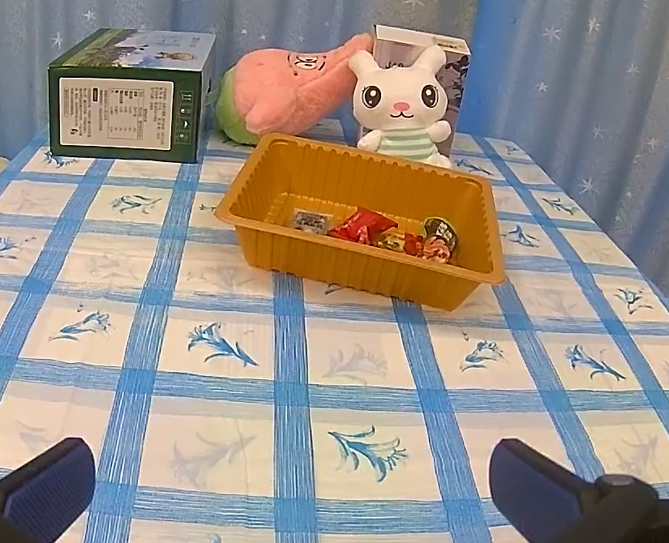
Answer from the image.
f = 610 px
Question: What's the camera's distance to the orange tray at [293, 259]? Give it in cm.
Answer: 58.0 cm

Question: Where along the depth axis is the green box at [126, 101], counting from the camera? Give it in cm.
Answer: 71.9 cm

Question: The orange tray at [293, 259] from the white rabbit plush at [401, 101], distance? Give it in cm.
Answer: 29.7 cm

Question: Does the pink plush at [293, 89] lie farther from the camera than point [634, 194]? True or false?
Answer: false

